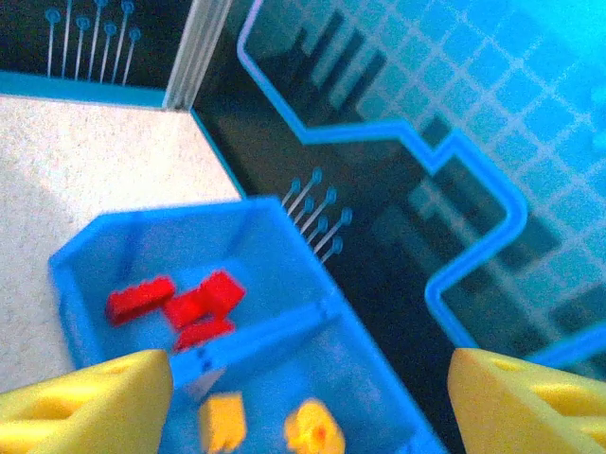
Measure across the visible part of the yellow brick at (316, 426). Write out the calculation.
True size ≈ 5.5 cm
Opposite edges: (284, 426), (337, 426)
Size in the image = 337 - 284 = 53 px
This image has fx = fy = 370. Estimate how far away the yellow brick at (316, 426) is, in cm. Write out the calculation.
Depth = focal length × true size / size in the image = 370 × 5.5 / 53 = 38.4 cm
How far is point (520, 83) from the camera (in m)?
0.333
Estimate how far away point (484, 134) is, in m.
0.360
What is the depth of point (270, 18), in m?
0.539
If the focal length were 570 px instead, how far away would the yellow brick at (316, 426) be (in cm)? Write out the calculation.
Depth = focal length × true size / size in the image = 570 × 5.5 / 53 = 59.2 cm
